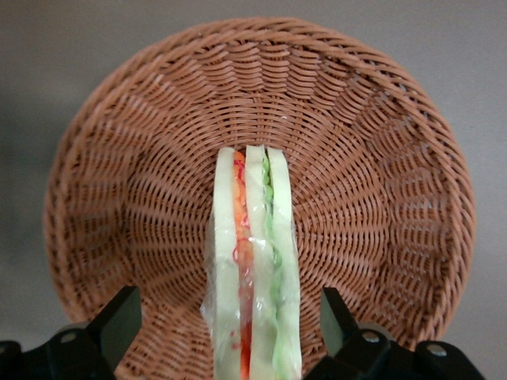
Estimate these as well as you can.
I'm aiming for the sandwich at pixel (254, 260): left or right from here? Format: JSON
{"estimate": "right"}
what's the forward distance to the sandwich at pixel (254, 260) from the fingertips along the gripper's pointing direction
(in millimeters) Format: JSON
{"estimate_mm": 13}
